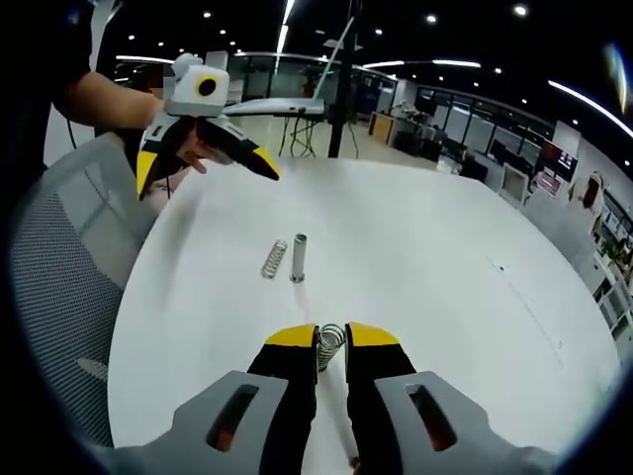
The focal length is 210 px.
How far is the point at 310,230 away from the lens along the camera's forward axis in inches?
11.81

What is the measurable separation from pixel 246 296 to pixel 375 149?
4.580 m

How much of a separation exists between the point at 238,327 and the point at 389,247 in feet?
0.736

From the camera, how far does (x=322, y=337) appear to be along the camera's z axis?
0.377 feet

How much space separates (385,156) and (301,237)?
414.8 cm

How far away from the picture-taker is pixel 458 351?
16.6 cm

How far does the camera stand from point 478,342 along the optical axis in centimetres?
17.3

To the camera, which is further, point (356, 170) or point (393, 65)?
point (393, 65)

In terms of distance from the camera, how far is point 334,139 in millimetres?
653

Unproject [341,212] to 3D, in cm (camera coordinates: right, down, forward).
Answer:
(2.8, -3.8, 35.3)

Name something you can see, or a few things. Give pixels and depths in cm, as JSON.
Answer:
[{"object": "spring", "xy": [329, 349], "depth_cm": 11.4}]

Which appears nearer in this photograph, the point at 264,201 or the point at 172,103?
the point at 172,103

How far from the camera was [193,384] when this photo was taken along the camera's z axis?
111 millimetres

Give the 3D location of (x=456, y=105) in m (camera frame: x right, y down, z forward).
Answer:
(3.669, -3.601, 4.167)

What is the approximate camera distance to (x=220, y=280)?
0.203 metres

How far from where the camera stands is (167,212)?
281 millimetres

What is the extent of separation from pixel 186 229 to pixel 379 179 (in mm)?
453

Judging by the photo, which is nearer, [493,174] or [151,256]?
[151,256]
